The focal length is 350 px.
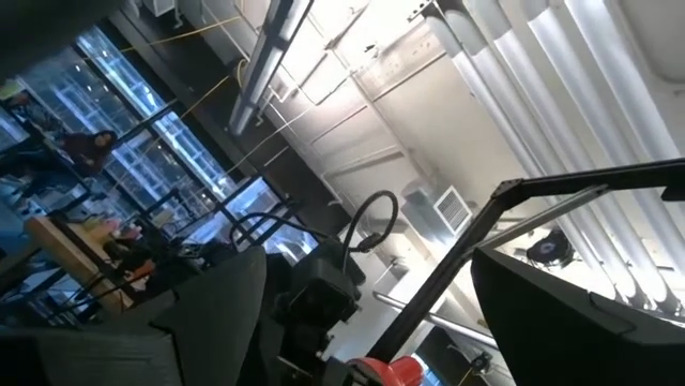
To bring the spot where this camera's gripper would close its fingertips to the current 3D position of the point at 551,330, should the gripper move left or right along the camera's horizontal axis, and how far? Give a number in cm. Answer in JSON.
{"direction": "right", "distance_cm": 3.4}

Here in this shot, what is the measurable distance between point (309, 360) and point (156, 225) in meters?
3.206

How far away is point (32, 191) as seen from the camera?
10.415ft

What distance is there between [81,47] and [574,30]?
4523mm

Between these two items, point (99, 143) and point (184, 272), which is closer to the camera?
point (184, 272)

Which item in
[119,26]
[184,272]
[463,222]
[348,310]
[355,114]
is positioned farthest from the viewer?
[119,26]

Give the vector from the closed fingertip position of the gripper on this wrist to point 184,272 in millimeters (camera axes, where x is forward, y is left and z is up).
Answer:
(517, 300, -119)

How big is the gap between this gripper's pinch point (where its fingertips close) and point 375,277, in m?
4.832

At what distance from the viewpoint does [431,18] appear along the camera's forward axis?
60.57 inches

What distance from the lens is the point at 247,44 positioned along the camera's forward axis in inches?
147.72

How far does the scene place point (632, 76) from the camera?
1187 mm

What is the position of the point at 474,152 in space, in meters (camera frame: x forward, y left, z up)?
(2.664, -1.001, 0.335)

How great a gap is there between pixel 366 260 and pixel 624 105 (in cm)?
384.7

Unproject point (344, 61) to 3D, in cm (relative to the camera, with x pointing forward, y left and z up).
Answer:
(296.6, 0.4, 115.2)

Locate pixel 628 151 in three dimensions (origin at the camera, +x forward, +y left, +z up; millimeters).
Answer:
(1381, -1144, 180)

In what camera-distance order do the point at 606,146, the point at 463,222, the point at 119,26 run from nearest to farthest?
the point at 606,146
the point at 463,222
the point at 119,26

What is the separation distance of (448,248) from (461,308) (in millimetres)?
1046

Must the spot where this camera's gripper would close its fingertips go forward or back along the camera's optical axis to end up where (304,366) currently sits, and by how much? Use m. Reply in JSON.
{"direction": "forward", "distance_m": 0.174}

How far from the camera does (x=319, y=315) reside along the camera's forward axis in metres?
0.303

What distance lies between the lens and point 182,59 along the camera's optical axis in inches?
161.16

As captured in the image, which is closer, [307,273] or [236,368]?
[236,368]

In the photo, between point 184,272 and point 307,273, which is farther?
point 184,272

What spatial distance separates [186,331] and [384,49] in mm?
2778

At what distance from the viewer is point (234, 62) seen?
13.684 feet

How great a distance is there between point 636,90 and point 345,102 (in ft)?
8.096

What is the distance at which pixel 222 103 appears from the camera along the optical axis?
419.7 cm

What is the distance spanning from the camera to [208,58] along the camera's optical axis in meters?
4.213
